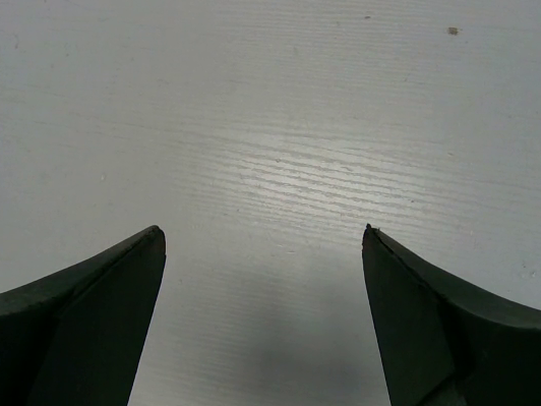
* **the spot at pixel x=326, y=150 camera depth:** 254 mm
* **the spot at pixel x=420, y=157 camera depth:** 245 mm
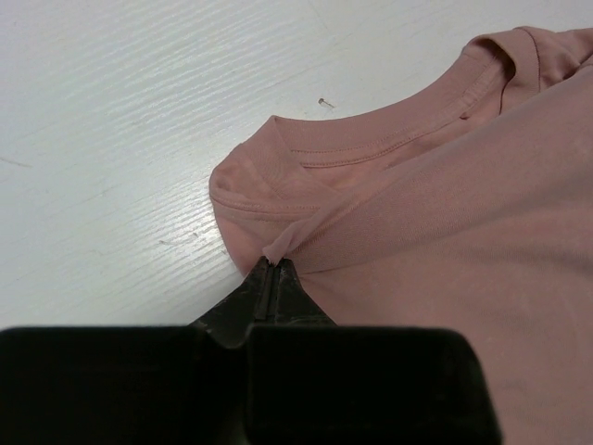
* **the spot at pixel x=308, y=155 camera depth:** 208 mm
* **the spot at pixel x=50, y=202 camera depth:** 200 mm
